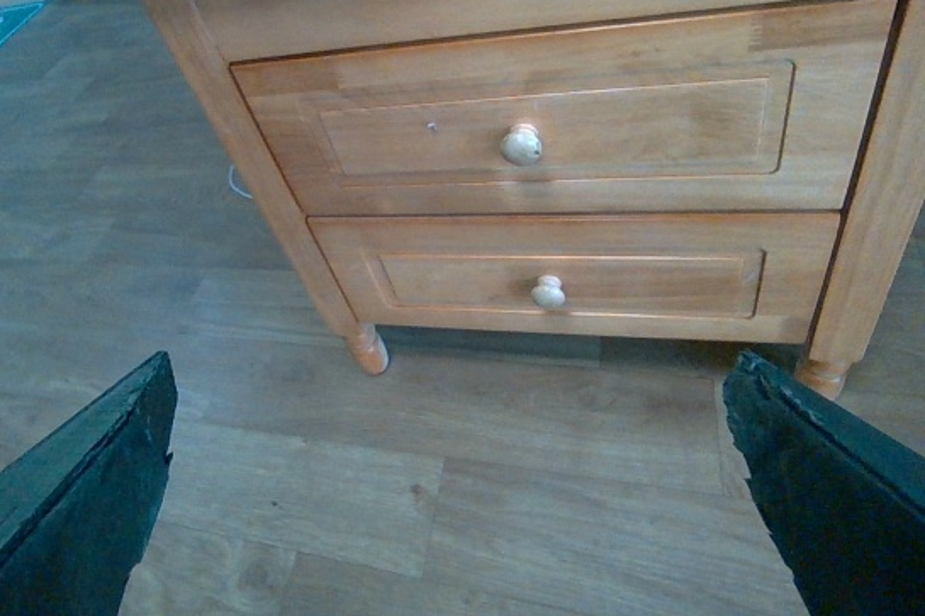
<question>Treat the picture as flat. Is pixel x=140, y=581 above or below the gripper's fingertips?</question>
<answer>below</answer>
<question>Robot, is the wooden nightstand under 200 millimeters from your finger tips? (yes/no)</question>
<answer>no</answer>
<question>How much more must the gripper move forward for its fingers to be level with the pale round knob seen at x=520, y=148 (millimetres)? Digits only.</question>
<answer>305</answer>
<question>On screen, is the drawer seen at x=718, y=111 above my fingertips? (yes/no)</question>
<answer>yes</answer>
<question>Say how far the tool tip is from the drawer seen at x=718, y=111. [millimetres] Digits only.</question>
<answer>348</answer>
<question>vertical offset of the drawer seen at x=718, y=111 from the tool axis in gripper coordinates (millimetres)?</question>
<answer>70 down</answer>
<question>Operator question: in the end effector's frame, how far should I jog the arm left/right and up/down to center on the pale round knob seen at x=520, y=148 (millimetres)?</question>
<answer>75 right, 102 down</answer>
